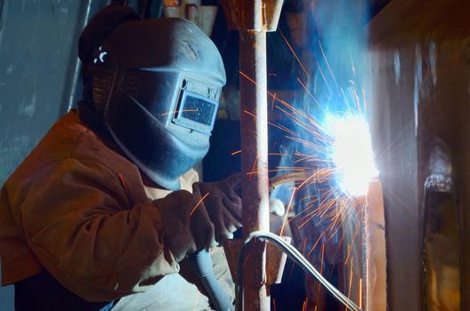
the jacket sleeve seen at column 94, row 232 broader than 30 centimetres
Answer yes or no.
No.
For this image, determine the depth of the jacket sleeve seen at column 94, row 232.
125.7 centimetres.
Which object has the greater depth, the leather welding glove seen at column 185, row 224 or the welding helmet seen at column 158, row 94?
The welding helmet.
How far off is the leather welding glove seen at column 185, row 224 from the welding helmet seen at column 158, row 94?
34.3 centimetres.
